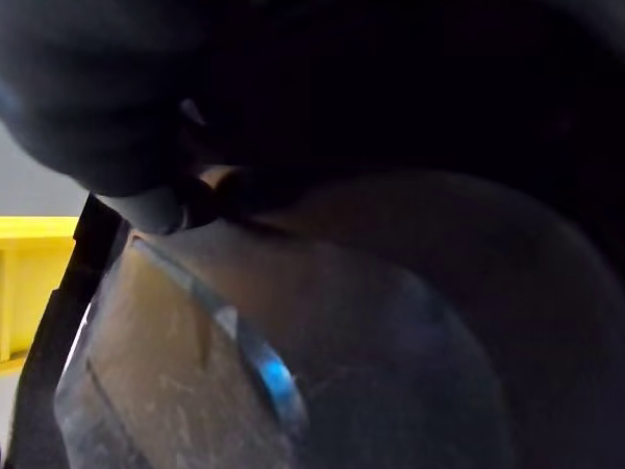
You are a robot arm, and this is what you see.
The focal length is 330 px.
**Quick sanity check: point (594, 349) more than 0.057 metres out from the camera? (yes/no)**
Yes

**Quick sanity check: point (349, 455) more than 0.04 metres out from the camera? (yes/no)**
Yes

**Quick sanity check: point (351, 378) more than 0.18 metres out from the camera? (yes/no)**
No

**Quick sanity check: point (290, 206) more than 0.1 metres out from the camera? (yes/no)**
Yes

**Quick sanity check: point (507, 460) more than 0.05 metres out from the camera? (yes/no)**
Yes

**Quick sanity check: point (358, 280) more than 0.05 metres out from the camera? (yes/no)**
Yes

